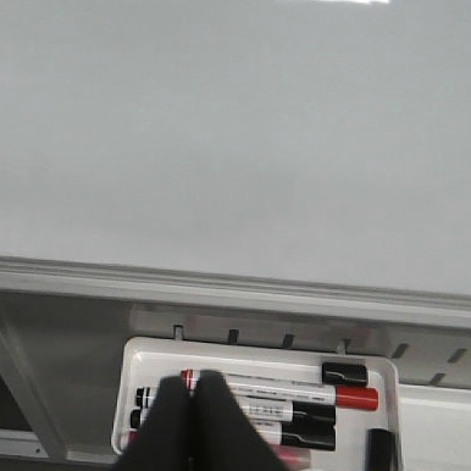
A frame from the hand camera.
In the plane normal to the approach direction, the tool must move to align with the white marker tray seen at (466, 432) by 21.1 centimetres right and 21.7 centimetres down.
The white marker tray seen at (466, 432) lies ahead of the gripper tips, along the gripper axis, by 28.2 centimetres.
